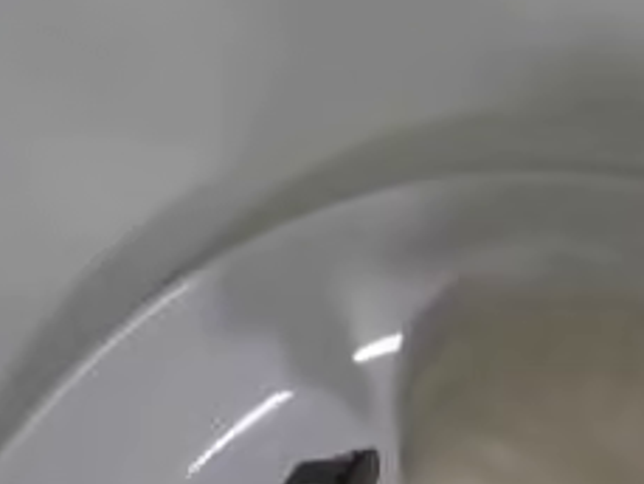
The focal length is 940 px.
<question>What's the camera depth reading for pixel <561, 406>, in cm?</question>
<answer>23.3 centimetres.</answer>
<question>From where this photo was taken, how far away is pixel <600, 240>, in cm?</question>
<answer>23.4 centimetres.</answer>
<question>How far off is pixel <254, 4> from whoever took this picture, in cm?</question>
<answer>25.9 centimetres.</answer>
<question>From pixel <254, 4>, how far is pixel <397, 327>, in cm?</question>
<answer>9.5 centimetres.</answer>
<question>Pixel <606, 237> — depth, in cm?</question>
<answer>23.3 centimetres.</answer>
<question>Say the depth of pixel <397, 327>. I need it in cm.</question>
<answer>24.1 centimetres.</answer>
